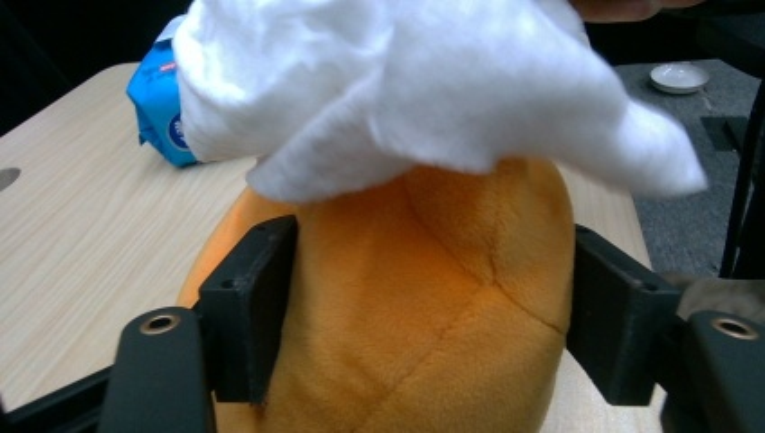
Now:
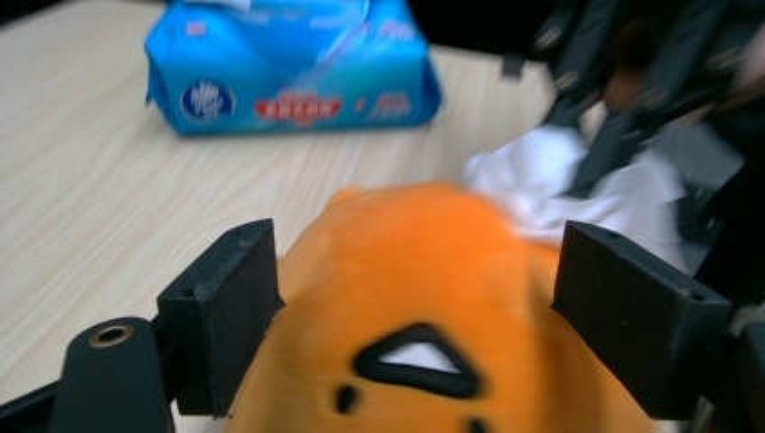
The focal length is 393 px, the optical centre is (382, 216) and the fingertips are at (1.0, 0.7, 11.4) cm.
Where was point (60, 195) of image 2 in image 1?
[79, 237]
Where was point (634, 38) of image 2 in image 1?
out of view
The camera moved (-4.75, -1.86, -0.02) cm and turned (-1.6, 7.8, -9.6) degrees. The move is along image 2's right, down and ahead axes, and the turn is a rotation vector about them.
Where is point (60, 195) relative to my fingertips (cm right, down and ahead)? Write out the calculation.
Same point in image 1: (79, 237)
Lens distortion: small
With the camera's turn undone = (79, 237) rotated by (1.6, -7.8, 9.6) degrees = (-15, 166)
Disparity in x = -15 − 60 = -75 px
Pixels from centre = -15 − 382 = -397 px
Depth = (focal length × move right − pixels from centre × move ahead) ÷ disparity = (393 × (-4.75) − (-397) × (-0.02)) ÷ (-75) = (-1866.75 − 7.94) ÷ (-75) = -1874.69 ÷ (-75) = 25.0 cm
Right of the camera ≈ -20.7 cm
Down from the camera ≈ -1.4 cm
From the fingertips = (right, down, depth) − fingertips = (-20.7, -1.4, 25.0) − (1.0, 0.7, 11.4) = (-21.7, -2.1, 13.6) cm
If I closed now, would that point be between the fingertips? no
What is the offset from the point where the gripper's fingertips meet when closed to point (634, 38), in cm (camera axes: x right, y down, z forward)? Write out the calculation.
Same point in image 1: out of view, so can't triangulate
Depth by eye ≈ 14.8 cm
Right of the camera = (x − centre x) × depth ÷ focal length = (634 − 382) × 14.8 ÷ 393 = 9.5 cm
Down from the camera = (y − centre y) × depth ÷ focal length = (38 − 216) × 14.8 ÷ 393 = -6.7 cm
From the fingertips = (right, down, depth) − fingertips = (9.5, -6.7, 14.8) − (1.0, 0.7, 11.4) = (8.5, -7.4, 3.4) cm
If I closed now, would that point be between the fingertips? no
